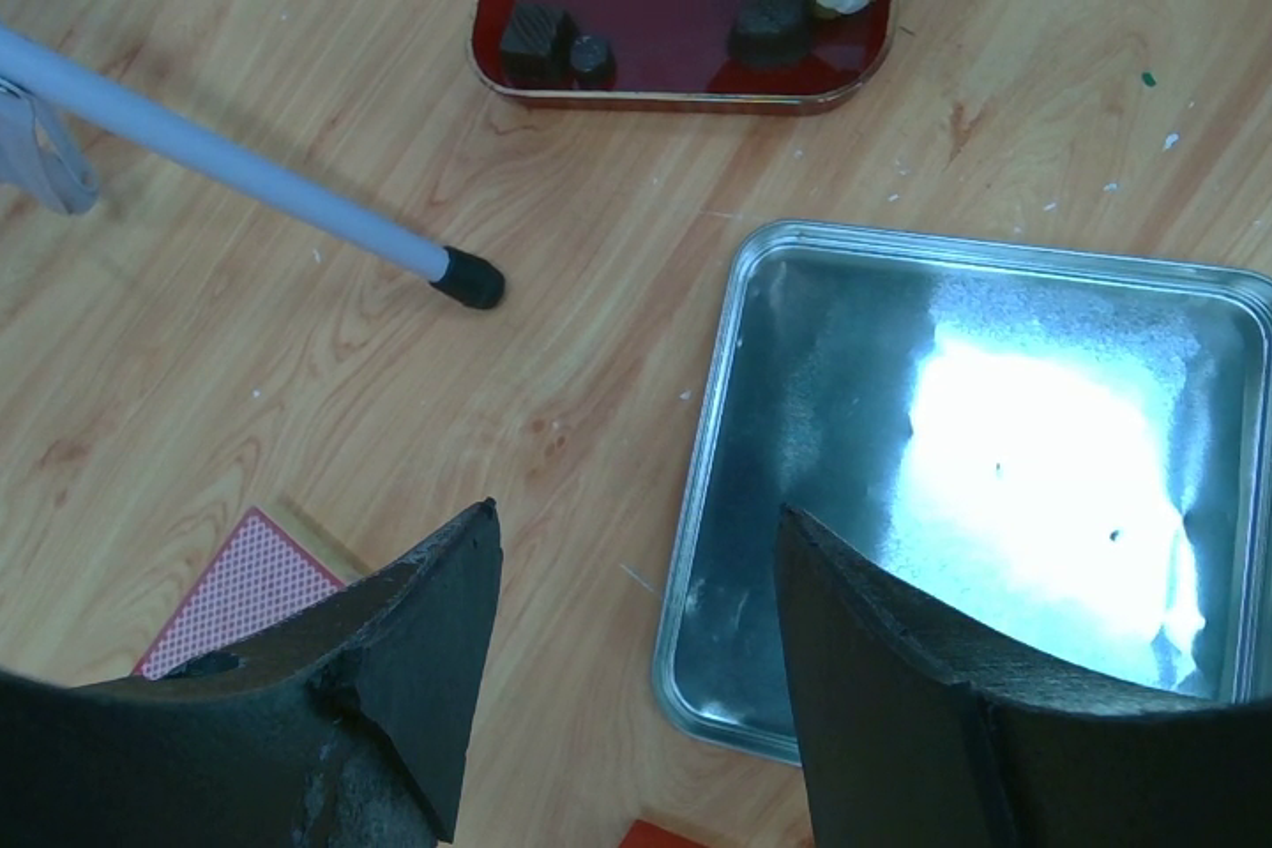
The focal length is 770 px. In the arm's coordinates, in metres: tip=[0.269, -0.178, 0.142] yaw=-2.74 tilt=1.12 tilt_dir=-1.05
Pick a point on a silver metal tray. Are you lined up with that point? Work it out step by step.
Silver metal tray: at (1011, 405)
Where the gripper would land if lowered straight down: (719, 558)
Error right in the image ≈ 0.102 m
Error up in the image ≈ 0.051 m
Image right, in the arm's axes = (cos(yaw), sin(yaw)) = (cos(-2.74), sin(-2.74)) = (-0.920, -0.391)
Image up, in the arm's axes = (-sin(yaw), cos(yaw)) = (0.391, -0.920)
Move = error right × image right + error up × image up = 0.102 × (-0.920, -0.391) + 0.051 × (0.391, -0.920) = (-0.074, -0.087) m
Goal = tip + move = (0.269, -0.178) + (-0.074, -0.087) = (0.195, -0.265) m
Distance to move = √((-0.074)² + (-0.087)²) = 0.114 m
Lined up (within 0.02 m)? 0.114 ≥ 0.02, so no
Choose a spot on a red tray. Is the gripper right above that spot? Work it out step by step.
Red tray: at (668, 34)
Where the gripper would land if lowered straight down: (719, 558)
Error right in the image ≈ -0.016 m
Error up in the image ≈ 0.212 m
Image right, in the arm's axes = (cos(yaw), sin(yaw)) = (cos(-2.74), sin(-2.74)) = (-0.920, -0.391)
Image up, in the arm's axes = (-sin(yaw), cos(yaw)) = (0.391, -0.920)
Move = error right × image right + error up × image up = -0.016 × (-0.920, -0.391) + 0.212 × (0.391, -0.920) = (0.098, -0.189) m
Goal = tip + move = (0.269, -0.178) + (0.098, -0.189) = (0.367, -0.367) m
Distance to move = √(0.098² + (-0.189)²) = 0.213 m
Lined up (within 0.02 m)? 0.213 ≥ 0.02, so no
